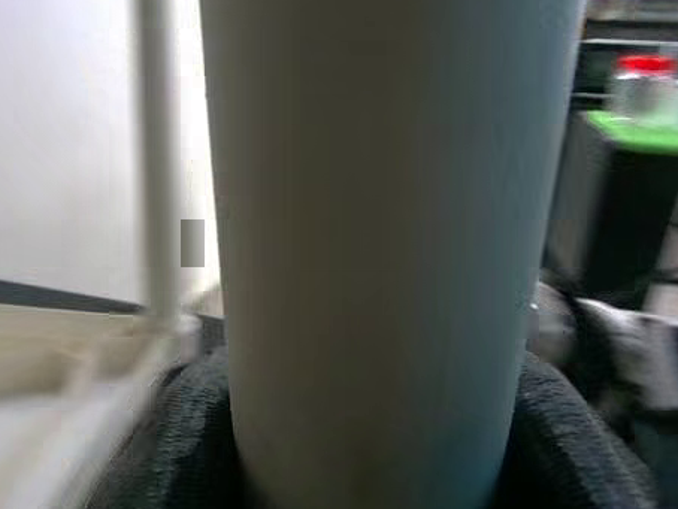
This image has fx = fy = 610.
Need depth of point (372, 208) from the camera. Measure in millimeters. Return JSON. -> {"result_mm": 51}
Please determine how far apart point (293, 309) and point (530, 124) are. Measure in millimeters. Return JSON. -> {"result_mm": 26}
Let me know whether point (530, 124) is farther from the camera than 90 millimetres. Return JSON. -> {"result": false}
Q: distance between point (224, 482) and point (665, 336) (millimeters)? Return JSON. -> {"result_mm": 286}
